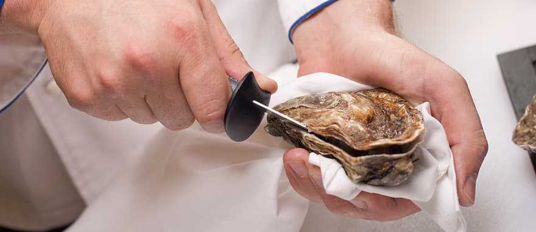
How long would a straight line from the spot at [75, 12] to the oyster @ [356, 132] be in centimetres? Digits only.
19.9
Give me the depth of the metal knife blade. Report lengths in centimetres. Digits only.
49.7
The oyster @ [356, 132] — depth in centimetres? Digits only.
47.0
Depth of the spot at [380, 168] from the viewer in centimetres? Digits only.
45.9
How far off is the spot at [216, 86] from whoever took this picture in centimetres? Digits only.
48.1
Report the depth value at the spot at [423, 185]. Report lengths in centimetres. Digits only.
48.0
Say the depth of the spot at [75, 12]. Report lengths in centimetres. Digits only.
48.4
